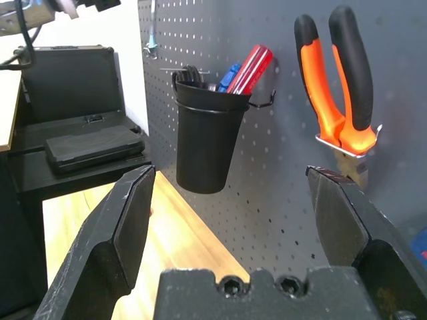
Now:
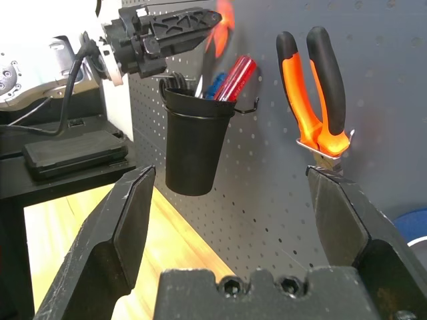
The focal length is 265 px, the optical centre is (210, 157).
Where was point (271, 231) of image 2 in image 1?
[287, 232]
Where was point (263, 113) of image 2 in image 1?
[280, 106]
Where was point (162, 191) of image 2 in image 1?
[176, 186]
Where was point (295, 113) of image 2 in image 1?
[315, 107]
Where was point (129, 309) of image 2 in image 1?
[141, 305]
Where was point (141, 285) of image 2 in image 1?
[153, 281]
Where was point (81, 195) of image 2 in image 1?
[97, 190]
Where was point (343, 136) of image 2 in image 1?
[369, 132]
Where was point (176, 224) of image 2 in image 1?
[190, 221]
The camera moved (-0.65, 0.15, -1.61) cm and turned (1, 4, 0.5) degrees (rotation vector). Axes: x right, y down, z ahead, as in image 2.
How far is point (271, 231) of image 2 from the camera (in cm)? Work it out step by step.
Same point in image 1: (287, 232)
Lens distortion: small
Corrected for the turn = (287, 232) rotated by (-1, -4, -0.5) degrees = (268, 235)
Shift in y = 235 − 231 = 4 px, too small to triangulate
Depth ≈ 36.0 cm
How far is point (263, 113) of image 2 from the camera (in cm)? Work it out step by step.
Same point in image 1: (280, 106)
Lens distortion: small
Corrected for the turn = (280, 106) rotated by (-1, -4, -0.5) degrees = (260, 111)
Shift in x = 260 − 263 = -3 px, too small to triangulate
Depth ≈ 32.5 cm
